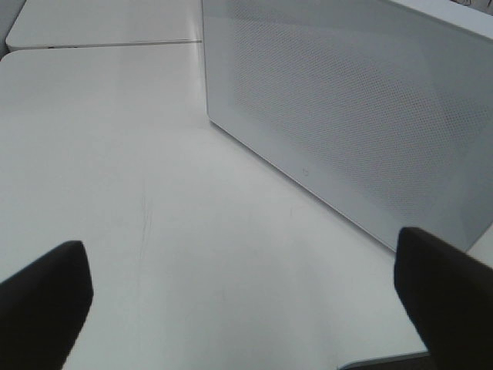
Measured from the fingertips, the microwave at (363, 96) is 240 mm away.
